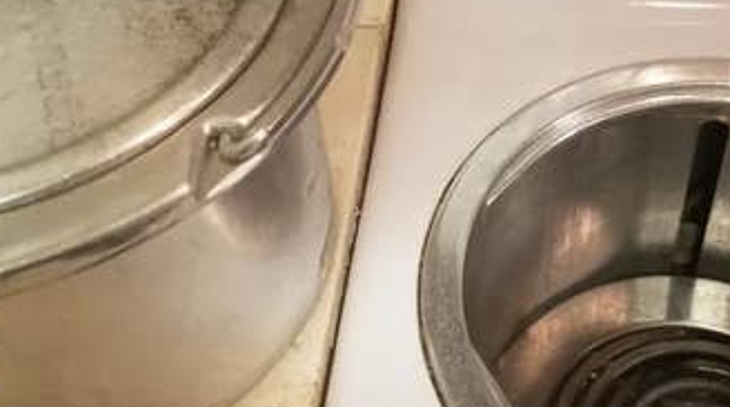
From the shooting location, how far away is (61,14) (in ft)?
1.29

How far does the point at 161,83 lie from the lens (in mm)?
375

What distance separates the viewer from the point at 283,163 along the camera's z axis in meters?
0.43

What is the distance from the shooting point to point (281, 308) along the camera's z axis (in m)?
0.47

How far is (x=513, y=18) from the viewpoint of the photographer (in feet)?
2.07

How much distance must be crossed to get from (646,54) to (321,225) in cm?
23

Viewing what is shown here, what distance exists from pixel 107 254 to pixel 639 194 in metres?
0.40

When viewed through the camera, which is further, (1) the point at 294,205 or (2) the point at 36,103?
(1) the point at 294,205

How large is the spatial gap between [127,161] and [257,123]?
0.04 metres

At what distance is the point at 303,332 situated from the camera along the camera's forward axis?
0.50 m

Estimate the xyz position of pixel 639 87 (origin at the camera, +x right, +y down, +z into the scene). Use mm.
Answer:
(148, -62, 602)

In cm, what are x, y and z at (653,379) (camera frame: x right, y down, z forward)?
(18, 11, 70)

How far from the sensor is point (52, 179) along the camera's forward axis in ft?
1.15

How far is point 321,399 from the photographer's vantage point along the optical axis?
0.50 metres

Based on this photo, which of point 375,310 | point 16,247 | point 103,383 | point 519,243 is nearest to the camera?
point 16,247

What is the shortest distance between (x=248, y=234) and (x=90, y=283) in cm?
7

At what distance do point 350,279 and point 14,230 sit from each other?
22 cm

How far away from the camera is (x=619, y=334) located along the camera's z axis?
71 centimetres

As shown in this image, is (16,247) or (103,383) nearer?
(16,247)

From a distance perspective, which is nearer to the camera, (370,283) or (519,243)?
(370,283)

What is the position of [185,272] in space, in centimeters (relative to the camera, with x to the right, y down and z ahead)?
(-6, 2, 40)

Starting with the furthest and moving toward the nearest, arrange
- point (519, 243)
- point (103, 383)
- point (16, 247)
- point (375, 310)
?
point (519, 243), point (375, 310), point (103, 383), point (16, 247)

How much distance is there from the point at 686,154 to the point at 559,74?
0.09m
